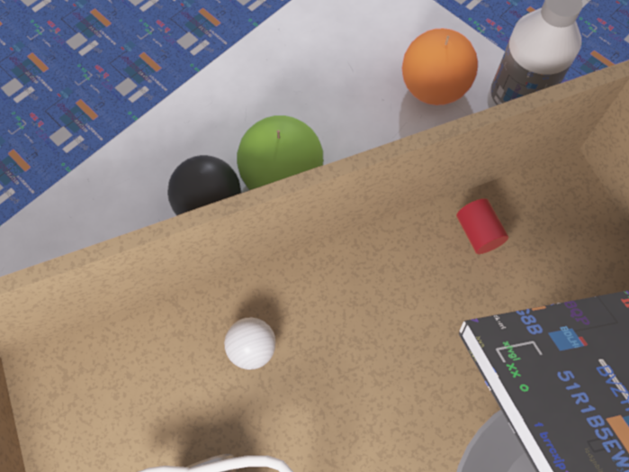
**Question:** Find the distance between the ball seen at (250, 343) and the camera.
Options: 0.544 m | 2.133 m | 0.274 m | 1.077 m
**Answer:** 0.544 m

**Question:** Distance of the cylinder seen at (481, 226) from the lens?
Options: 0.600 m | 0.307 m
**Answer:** 0.600 m

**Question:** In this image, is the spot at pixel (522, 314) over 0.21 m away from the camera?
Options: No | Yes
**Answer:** Yes

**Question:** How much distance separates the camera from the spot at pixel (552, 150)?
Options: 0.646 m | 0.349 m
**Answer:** 0.646 m

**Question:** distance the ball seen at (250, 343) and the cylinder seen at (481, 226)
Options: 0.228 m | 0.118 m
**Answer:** 0.228 m

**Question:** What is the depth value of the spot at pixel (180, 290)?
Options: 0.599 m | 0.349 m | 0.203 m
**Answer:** 0.599 m

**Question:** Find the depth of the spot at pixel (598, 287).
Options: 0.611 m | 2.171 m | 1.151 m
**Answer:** 0.611 m

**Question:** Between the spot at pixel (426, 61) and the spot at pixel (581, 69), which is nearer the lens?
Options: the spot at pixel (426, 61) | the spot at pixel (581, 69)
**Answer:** the spot at pixel (426, 61)

